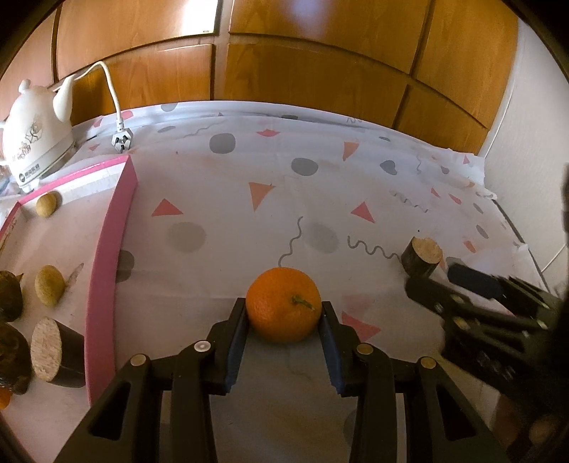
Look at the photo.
So how far away from us is the spot at pixel (271, 369) in this picture in millimetres? Digits only.
Answer: 100
What depth would a depth sensor at the camera report for the pink tray @ (107, 256) in millimetres? Digits only.
Answer: 100
Does the gap between the lens and the spot at pixel (143, 247) exceed 60 mm?
Answer: Yes
whats closer to the camera the spot at pixel (417, 218) or the spot at pixel (301, 237)
Answer: spot at pixel (301, 237)
Work out how far the spot at pixel (414, 270) is from the camera's viewpoint. [millimetres] Digits only.
Answer: 153
